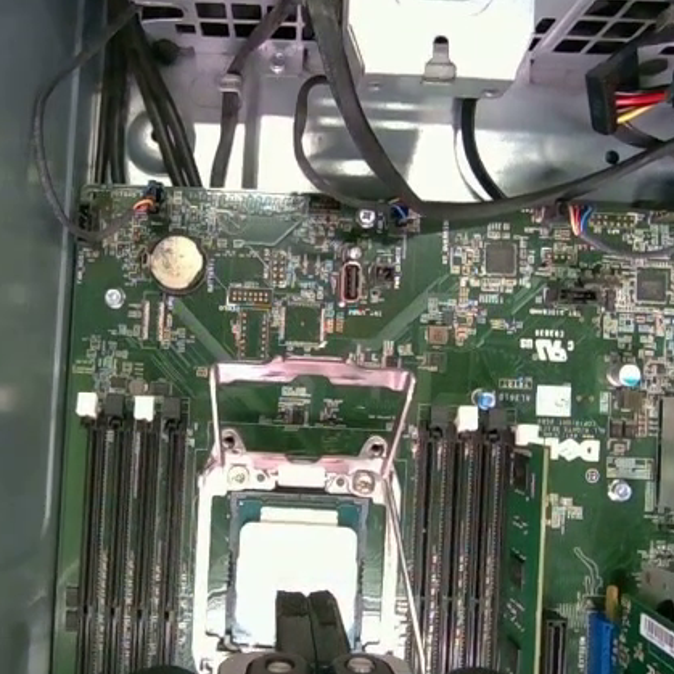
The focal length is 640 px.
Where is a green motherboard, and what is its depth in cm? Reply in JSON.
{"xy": [520, 356], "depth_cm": 24.1}
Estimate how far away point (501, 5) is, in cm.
16.2
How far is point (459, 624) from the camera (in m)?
0.235
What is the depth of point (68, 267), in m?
0.241
